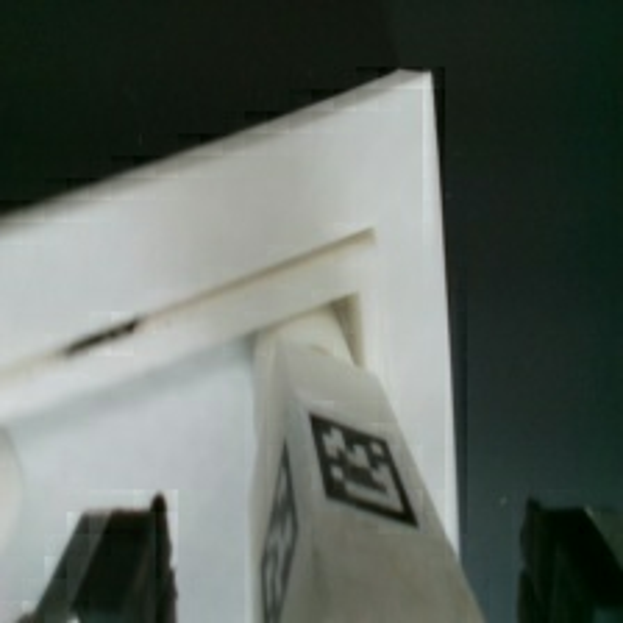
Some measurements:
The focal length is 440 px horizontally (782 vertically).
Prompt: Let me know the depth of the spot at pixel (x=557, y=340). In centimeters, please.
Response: 17.4 cm

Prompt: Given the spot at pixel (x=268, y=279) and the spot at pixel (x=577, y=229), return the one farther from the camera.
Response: The spot at pixel (x=577, y=229)

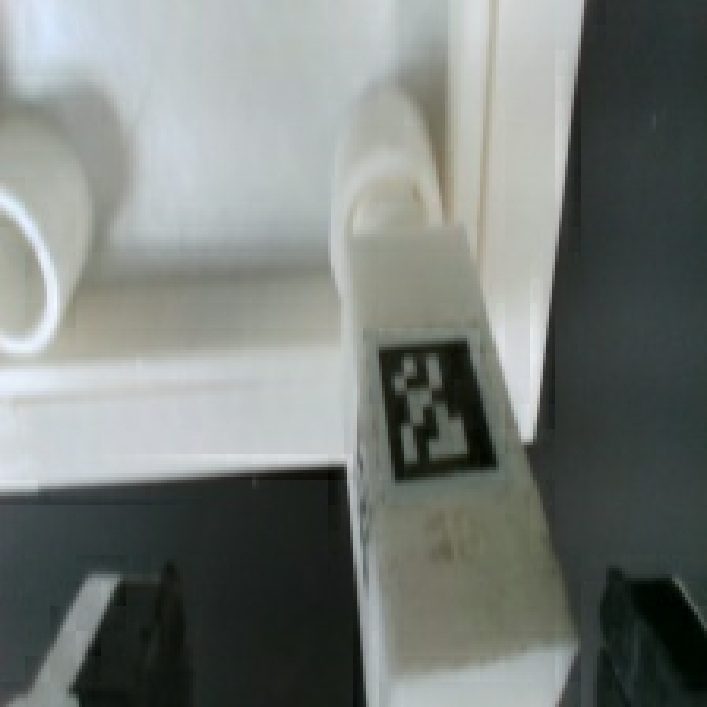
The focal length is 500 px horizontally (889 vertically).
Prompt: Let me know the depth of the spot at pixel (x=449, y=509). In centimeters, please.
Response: 9.0 cm

